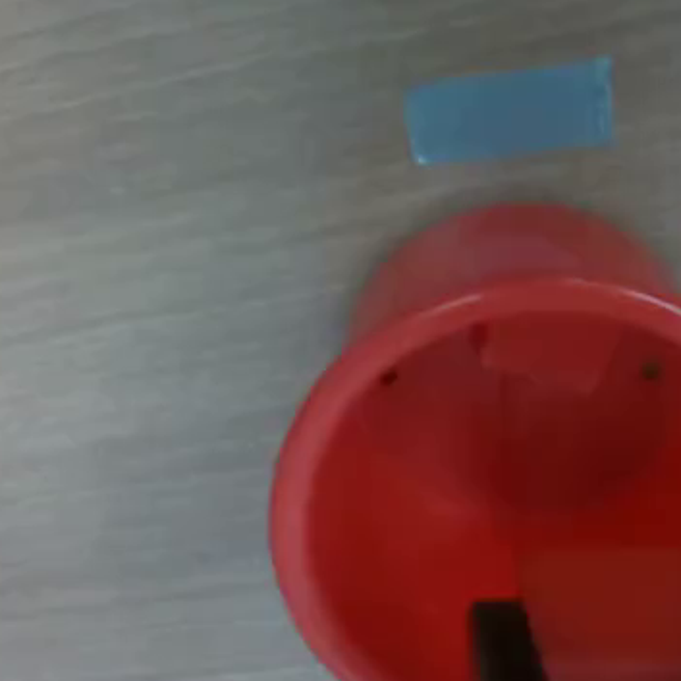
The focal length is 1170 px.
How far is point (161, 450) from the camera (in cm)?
28.4
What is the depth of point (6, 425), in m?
0.282
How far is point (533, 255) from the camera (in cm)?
21.0
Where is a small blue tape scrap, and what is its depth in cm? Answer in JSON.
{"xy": [492, 116], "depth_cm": 25.3}
